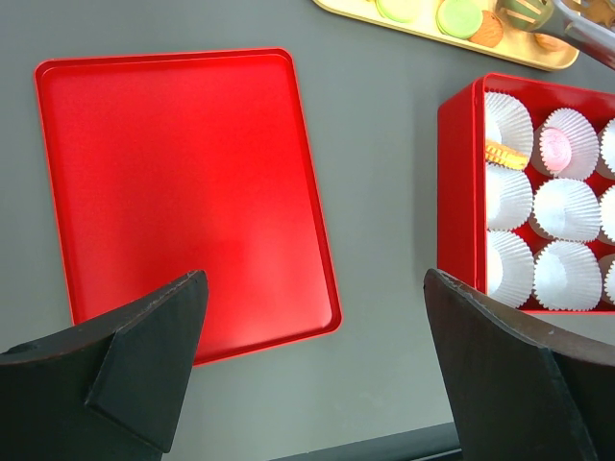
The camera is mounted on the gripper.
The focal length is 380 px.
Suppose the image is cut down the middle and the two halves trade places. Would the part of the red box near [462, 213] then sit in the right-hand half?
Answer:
No
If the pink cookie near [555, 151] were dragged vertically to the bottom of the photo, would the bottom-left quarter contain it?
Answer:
No
